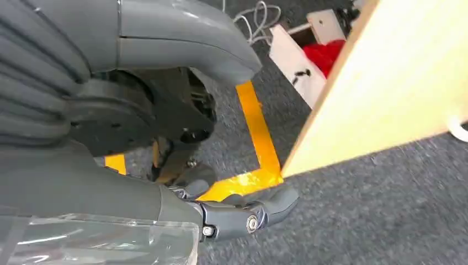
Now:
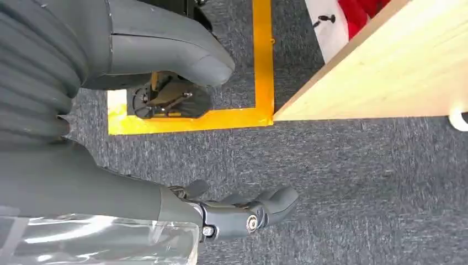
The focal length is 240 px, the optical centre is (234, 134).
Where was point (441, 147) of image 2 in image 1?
[460, 162]
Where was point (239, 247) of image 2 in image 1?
out of view
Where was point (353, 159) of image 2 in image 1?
[378, 197]
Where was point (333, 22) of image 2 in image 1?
[309, 75]
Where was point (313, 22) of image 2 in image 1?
[291, 81]
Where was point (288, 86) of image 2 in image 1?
[287, 141]
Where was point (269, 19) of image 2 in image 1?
[251, 87]
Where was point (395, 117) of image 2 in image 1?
[401, 145]
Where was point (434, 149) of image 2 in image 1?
[454, 167]
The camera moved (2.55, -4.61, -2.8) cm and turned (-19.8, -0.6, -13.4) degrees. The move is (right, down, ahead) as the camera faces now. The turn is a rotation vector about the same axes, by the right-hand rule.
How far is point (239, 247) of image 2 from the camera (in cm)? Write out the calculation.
Same point in image 1: out of view, so can't triangulate
Estimated depth ≈ 74.0 cm
